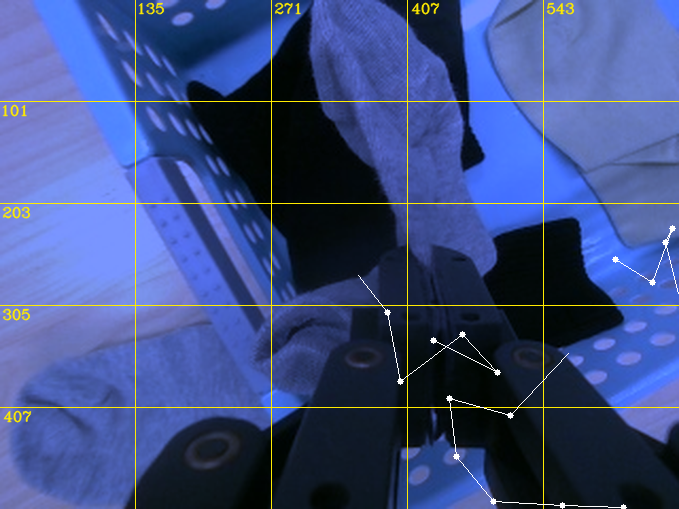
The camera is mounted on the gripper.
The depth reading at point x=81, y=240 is 22.0 cm.
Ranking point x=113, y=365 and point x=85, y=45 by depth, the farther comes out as point x=113, y=365.
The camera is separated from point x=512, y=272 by 21.8 cm.
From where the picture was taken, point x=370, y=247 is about 20.4 cm away.
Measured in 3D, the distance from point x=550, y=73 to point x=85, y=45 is 19.0 cm.
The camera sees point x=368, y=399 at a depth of 6.2 cm.
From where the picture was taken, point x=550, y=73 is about 21.1 cm away.
